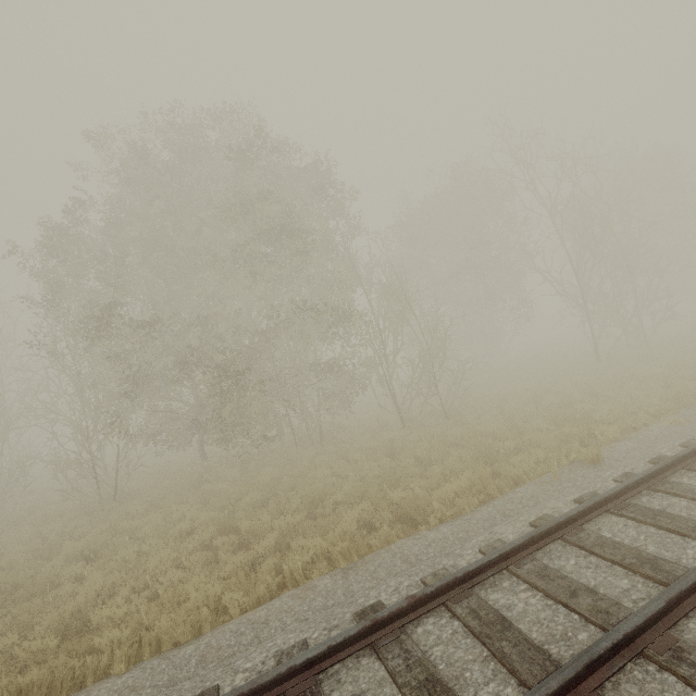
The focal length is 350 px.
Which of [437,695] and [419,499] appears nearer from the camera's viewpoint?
[437,695]

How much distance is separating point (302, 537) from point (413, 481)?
2.99 meters

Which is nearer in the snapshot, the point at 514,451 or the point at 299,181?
the point at 514,451

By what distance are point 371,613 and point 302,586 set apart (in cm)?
167

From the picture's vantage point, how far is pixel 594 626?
3430 millimetres

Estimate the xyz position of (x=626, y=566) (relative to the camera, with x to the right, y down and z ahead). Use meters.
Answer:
(3.23, 2.53, 4.03)

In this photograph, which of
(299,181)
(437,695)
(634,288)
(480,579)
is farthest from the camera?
(634,288)

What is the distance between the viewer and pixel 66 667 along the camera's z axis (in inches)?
192

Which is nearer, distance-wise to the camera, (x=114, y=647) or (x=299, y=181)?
(x=114, y=647)

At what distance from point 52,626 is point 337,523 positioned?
5.14 meters

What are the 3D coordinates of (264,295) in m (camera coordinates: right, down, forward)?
(-3.54, -2.25, 14.82)

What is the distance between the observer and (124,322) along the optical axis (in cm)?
1309

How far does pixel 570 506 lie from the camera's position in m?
5.62

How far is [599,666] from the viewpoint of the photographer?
2947 millimetres

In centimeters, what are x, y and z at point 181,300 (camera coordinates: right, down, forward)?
(-863, -244, 1798)

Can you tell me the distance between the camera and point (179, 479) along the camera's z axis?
14789 mm

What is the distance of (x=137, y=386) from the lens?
1400cm

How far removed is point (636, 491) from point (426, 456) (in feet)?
19.2

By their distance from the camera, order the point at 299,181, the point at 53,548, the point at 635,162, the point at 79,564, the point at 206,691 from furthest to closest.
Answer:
1. the point at 635,162
2. the point at 299,181
3. the point at 53,548
4. the point at 79,564
5. the point at 206,691

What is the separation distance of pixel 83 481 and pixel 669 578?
26.1 m

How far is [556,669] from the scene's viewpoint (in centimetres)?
305

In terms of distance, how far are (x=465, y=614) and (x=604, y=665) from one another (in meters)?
1.29

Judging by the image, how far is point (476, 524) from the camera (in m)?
6.00
